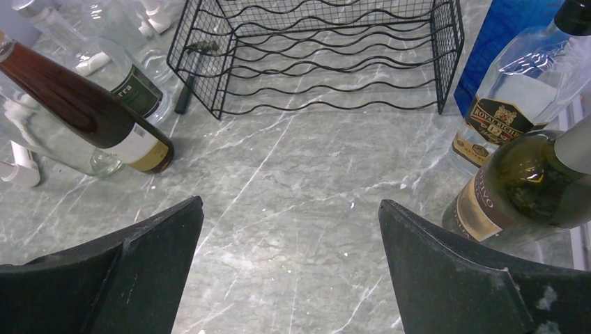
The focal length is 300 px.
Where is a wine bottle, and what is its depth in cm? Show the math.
Location: (101, 120)
Endpoints: (66, 125), (94, 83)
Apparent span = √((94 − 66)² + (125 − 83)²) = 50 px
Real span ≈ 6.4 cm
Depth = focal length × real span ÷ apparent span = 300 × 6.4 ÷ 50 = 38.4 cm
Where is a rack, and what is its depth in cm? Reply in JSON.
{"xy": [311, 55], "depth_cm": 54.6}
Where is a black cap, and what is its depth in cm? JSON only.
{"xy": [573, 15], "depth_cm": 20.1}
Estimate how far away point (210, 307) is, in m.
0.41
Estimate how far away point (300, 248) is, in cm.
41.5
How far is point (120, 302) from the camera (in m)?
0.08
